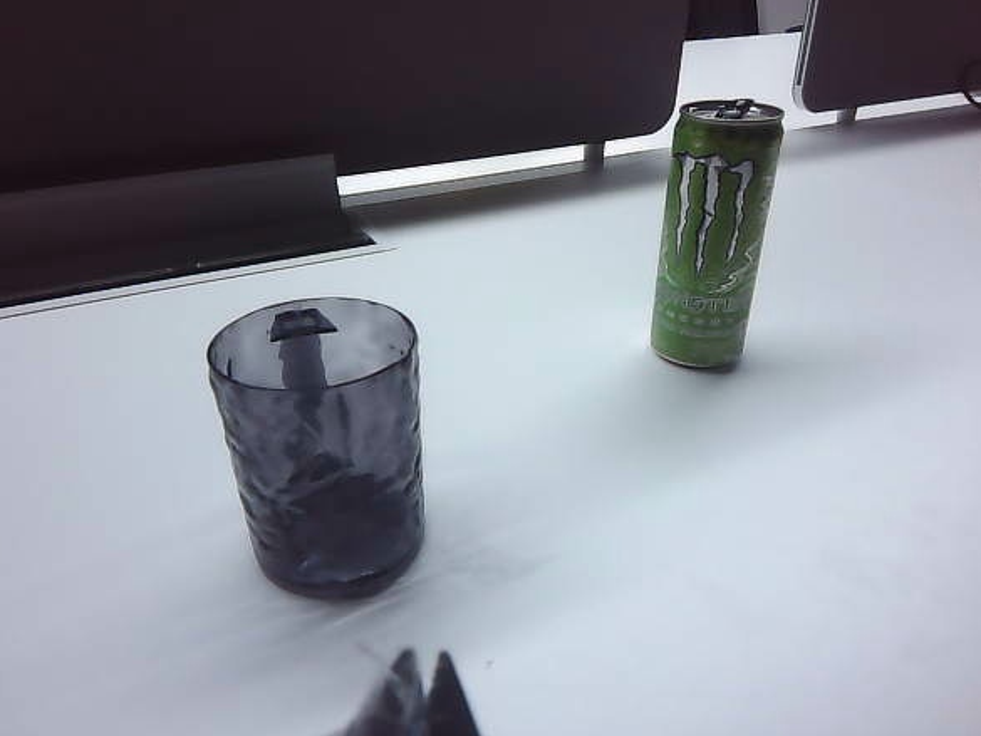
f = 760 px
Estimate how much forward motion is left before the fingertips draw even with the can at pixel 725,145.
The can at pixel 725,145: 33.6 cm.

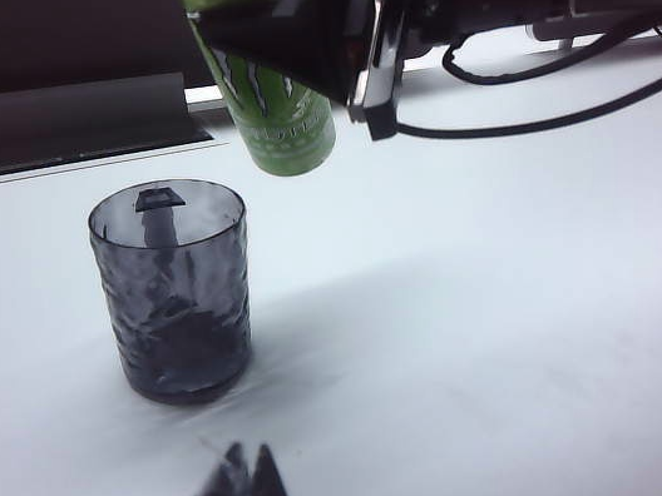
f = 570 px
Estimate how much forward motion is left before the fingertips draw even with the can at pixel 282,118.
The can at pixel 282,118: 22.5 cm.

